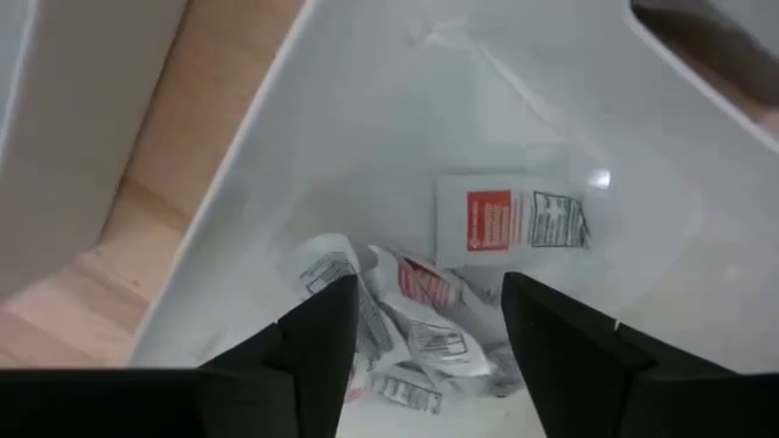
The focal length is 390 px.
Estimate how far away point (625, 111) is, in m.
0.127
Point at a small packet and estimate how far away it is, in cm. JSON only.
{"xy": [506, 214], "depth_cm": 13.7}
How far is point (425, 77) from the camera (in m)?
0.127
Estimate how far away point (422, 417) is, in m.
0.171
